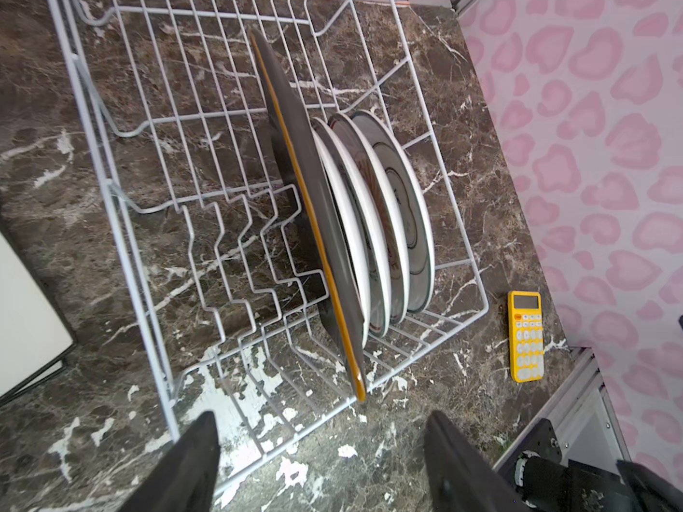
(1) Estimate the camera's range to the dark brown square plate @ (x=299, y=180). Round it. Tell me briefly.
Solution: 16 cm, roughly.
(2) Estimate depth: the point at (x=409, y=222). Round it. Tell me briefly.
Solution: 25 cm, roughly.
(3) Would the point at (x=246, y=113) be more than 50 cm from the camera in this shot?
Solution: No
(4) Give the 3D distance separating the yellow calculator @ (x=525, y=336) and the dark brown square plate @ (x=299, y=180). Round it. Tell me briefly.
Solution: Estimated: 56 cm.
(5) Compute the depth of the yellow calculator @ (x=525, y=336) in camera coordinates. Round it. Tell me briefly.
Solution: Close to 58 cm.
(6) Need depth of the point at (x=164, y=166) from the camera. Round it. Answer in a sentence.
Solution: It's about 30 cm away.
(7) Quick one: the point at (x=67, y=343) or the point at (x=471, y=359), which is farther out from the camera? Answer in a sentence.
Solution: The point at (x=471, y=359), it's more distant.
